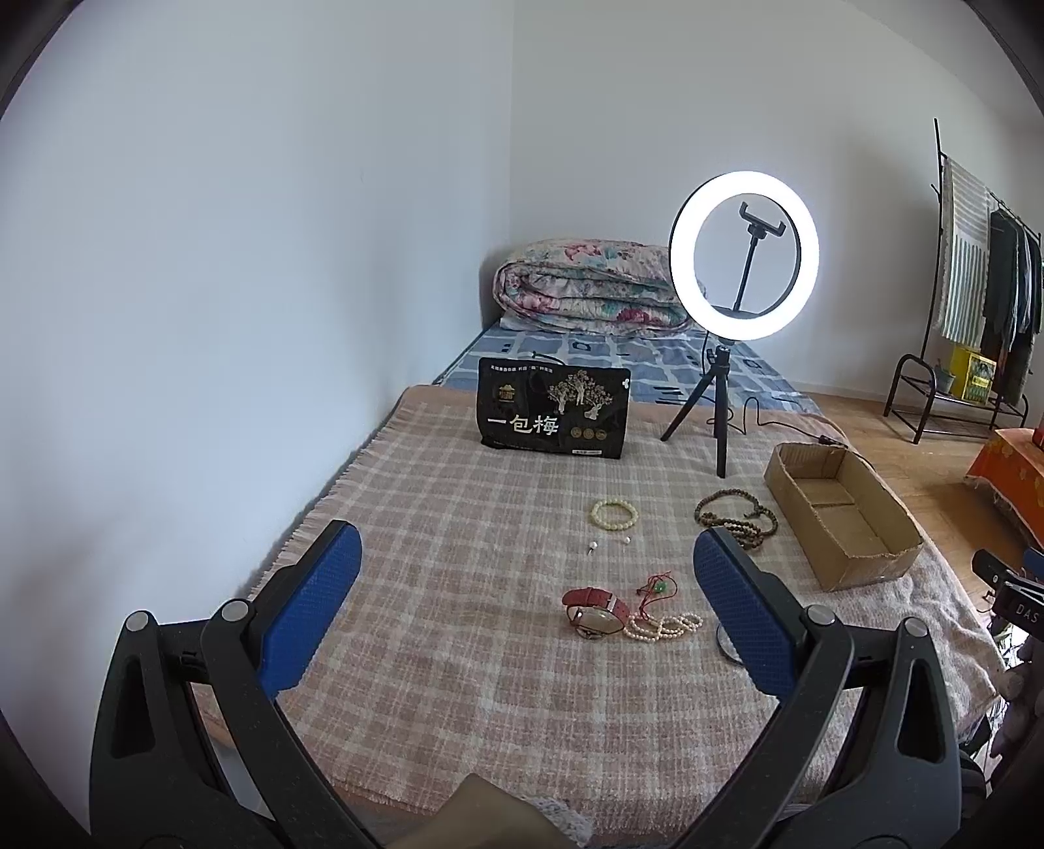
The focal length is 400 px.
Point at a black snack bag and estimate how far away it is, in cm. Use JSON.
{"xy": [534, 405], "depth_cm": 62.5}
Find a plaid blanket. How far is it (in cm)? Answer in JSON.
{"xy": [451, 667], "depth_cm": 30.5}
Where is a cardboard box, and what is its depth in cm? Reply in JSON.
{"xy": [857, 535], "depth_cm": 40.8}
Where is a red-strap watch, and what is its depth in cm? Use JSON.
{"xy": [596, 611], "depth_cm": 32.5}
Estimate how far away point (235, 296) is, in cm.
33.6
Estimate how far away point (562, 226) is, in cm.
166.2
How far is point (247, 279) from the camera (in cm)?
34.8
